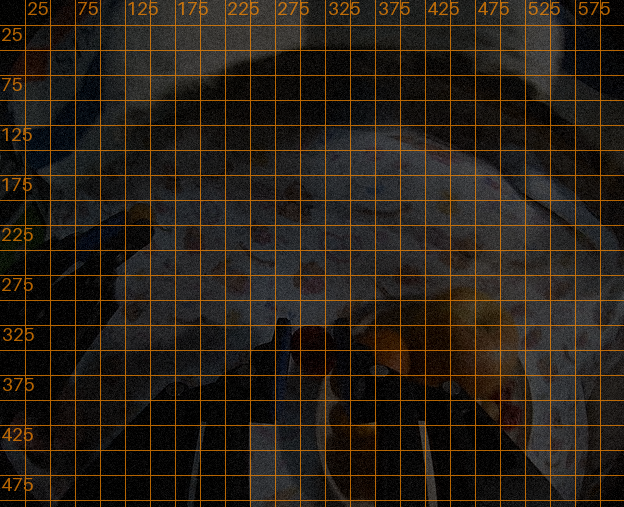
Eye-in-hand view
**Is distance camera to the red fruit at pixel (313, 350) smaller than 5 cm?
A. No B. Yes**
A

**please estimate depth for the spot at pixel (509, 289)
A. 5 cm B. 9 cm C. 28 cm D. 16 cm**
D

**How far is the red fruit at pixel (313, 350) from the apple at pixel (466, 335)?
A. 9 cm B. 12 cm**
A

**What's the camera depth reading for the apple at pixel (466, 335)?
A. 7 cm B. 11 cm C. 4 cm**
B

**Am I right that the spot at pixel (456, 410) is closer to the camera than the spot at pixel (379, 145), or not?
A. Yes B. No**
A

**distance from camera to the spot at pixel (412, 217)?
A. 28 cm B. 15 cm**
B

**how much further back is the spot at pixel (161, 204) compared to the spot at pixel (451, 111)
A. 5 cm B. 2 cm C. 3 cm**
A

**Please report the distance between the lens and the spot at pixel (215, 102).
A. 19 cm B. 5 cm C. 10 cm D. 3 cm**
A

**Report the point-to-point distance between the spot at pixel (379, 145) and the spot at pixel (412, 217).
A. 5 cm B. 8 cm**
A

